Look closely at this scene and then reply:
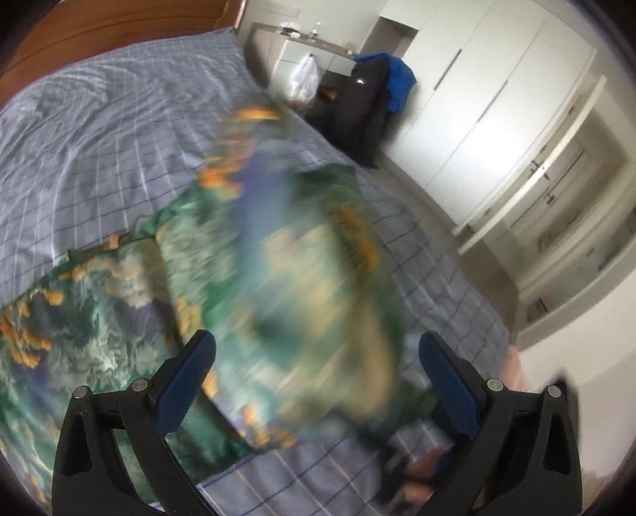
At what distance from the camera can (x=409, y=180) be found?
208.3 cm

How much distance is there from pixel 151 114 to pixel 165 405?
0.785 meters

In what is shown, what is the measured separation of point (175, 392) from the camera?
0.223 ft

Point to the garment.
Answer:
[103,318]

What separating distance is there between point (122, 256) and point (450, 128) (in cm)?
220.3

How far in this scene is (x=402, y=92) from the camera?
133.7 cm

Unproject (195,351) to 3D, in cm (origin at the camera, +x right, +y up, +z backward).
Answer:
(-4.9, -3.6, -8.8)

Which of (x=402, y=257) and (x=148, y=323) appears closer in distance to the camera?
(x=148, y=323)

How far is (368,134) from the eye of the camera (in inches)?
62.09

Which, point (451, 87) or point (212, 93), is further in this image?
point (451, 87)

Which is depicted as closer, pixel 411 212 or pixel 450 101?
pixel 411 212

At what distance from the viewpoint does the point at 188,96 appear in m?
0.635

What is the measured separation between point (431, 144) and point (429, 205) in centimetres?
56.7

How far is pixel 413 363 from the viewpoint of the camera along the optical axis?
34.8cm

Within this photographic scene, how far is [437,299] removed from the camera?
0.468 m

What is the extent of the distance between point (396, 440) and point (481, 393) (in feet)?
0.882

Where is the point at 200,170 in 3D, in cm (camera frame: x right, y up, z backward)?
(-23.0, 18.6, -43.3)

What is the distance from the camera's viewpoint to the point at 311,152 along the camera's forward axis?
0.595 meters

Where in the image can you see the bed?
(99, 131)
